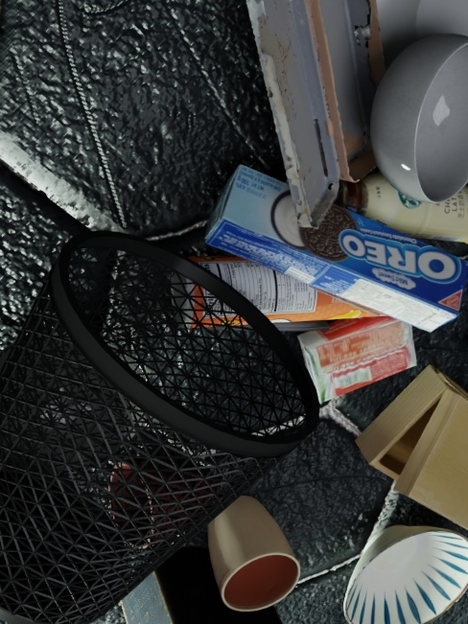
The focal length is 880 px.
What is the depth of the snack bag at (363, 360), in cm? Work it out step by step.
Edges: (308, 370), (413, 334)
Physical span across the line of sight: about 11.3 cm
Apparent span = sqrt((413 - 308)^2 + (370 - 334)^2) = 111 px
Distance from the camera = focal length * physical span / apparent span = 880 * 11.3 / 111 = 89.6 cm
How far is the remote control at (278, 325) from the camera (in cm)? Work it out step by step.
Edges: (229, 325), (329, 325)
Physical span across the line of sight: about 9.4 cm
Apparent span = 329 - 229 = 100 px
Distance from the camera = focal length * physical span / apparent span = 880 * 9.4 / 100 = 82.7 cm
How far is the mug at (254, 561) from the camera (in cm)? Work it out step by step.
Edges: (224, 509), (273, 605)
Physical span across the line of sight: about 11.6 cm
Apparent span = sqrt((273 - 224)^2 + (605 - 509)^2) = 108 px
Distance from the camera = focal length * physical span / apparent span = 880 * 11.6 / 108 = 94.5 cm
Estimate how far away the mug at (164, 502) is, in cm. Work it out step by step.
Edges: (108, 482), (219, 482)
Physical span across the line of sight: about 11.2 cm
Apparent span = 219 - 108 = 111 px
Distance from the camera = focal length * physical span / apparent span = 880 * 11.2 / 111 = 88.8 cm
